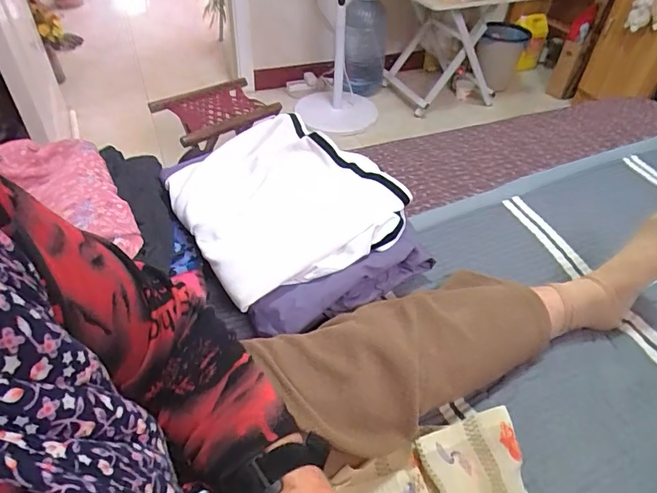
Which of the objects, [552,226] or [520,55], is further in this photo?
[520,55]

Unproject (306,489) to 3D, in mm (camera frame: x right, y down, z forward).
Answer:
(-14, 159, 304)

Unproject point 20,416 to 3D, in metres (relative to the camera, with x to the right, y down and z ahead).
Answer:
(-0.118, 0.065, 0.178)

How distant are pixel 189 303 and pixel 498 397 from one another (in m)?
0.432

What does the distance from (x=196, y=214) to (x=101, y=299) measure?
1.492 feet

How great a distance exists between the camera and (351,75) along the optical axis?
225.7 centimetres

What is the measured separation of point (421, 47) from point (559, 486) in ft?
7.418

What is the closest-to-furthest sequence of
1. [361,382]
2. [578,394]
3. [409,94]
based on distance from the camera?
[361,382]
[578,394]
[409,94]

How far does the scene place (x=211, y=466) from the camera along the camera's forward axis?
32.6cm

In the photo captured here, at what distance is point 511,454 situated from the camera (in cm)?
52.5

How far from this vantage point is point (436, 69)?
2.508 m

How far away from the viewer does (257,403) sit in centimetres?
34.1

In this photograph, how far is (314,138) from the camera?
2.608ft

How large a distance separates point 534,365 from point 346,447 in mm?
311

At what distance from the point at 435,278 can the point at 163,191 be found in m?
0.444

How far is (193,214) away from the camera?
0.717 m

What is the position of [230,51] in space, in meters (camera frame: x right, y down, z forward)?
(-0.567, -1.121, 2.674)

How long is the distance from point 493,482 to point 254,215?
483mm

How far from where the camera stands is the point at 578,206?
863 mm

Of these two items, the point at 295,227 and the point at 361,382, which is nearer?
the point at 361,382

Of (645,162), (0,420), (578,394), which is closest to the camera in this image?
(0,420)

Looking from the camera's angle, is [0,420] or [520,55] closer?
[0,420]

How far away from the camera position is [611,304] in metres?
0.664
